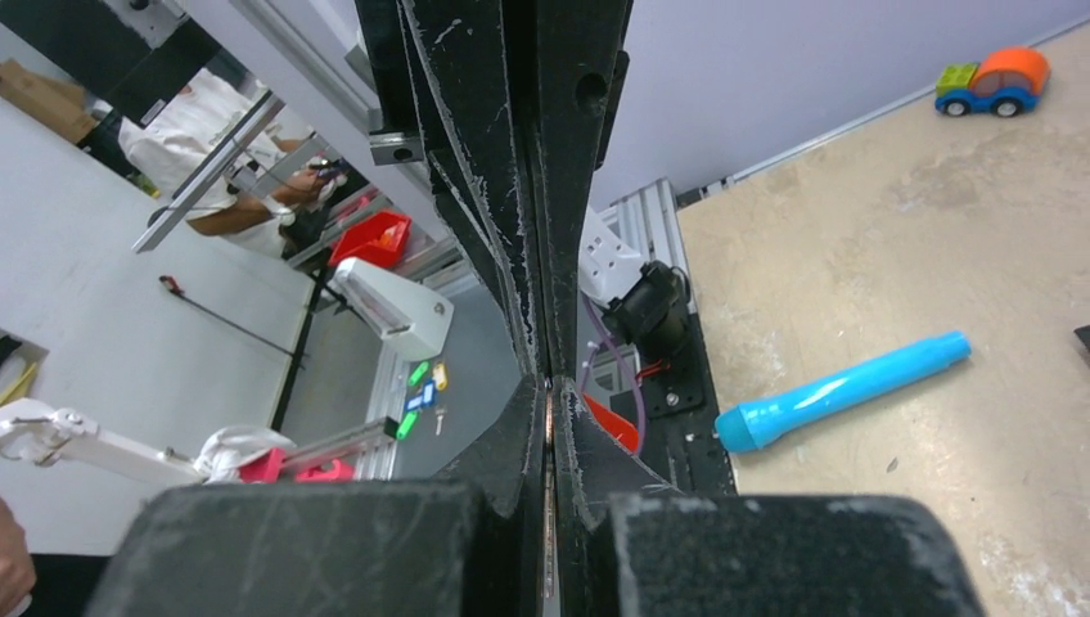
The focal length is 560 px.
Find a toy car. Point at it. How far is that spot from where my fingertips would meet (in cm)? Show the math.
Where the fingertips would meet: pixel (548, 415), depth ≈ 14.8 cm
Toy car: pixel (996, 86), depth ≈ 60.5 cm
Ahead = object depth - fingertip depth = 60.5 - 14.8 = 45.7 cm
Right of the fingertips ≈ 48.6 cm
Down from the fingertips ≈ -27.8 cm
Straight-line distance = sqrt(ahead^2 + right^2 + down^2) = sqrt(45.7^2 + 48.6^2 + (-27.8)^2) = 72.3 cm
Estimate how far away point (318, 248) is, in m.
1.576
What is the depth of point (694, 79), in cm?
74.4
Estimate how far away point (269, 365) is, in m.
2.834
